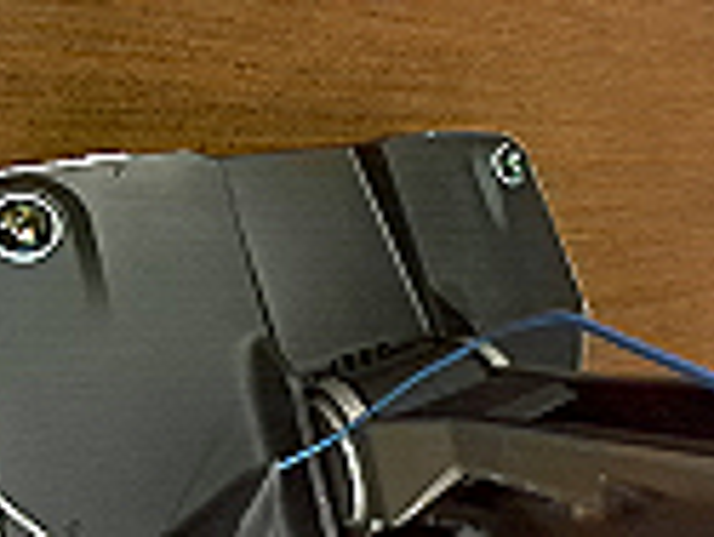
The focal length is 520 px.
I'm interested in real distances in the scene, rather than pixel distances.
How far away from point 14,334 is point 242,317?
0.173 m

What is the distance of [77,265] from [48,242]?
2.7 centimetres

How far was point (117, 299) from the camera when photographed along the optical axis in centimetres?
42.9

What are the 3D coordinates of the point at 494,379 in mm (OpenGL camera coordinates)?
(108, -88, -409)

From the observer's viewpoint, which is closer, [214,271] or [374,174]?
[214,271]

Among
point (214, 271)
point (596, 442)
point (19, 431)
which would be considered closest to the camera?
point (596, 442)

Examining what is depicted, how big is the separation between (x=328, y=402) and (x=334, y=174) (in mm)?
294

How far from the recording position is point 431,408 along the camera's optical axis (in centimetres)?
36.6

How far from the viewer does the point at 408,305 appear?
0.581m

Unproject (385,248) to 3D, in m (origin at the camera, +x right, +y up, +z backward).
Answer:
(0.033, 0.023, -0.594)

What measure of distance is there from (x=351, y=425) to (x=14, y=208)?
310mm

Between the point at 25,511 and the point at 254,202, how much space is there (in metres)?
0.329

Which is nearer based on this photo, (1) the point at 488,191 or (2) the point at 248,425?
(2) the point at 248,425

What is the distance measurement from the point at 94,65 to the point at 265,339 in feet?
1.459

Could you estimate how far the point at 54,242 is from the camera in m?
0.413

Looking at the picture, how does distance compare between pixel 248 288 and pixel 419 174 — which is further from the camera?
pixel 419 174

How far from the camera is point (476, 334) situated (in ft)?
1.868

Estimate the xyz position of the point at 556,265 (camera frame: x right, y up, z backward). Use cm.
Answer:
(25.6, 0.4, -66.7)

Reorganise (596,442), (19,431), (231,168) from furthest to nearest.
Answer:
1. (231,168)
2. (19,431)
3. (596,442)

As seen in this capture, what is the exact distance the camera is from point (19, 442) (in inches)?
14.90

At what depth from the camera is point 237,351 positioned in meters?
0.452

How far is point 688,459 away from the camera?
0.210 metres

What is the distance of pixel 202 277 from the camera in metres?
0.461
